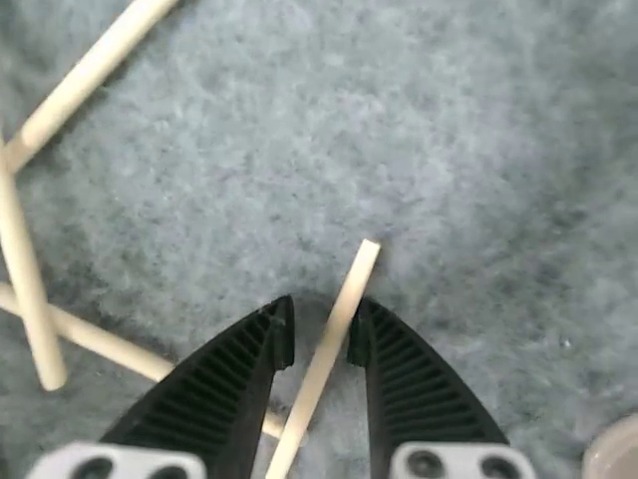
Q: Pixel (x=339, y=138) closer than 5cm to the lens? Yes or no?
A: no
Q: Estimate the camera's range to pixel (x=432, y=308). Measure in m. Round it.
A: around 0.14m
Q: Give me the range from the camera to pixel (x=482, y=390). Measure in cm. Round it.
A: around 14cm
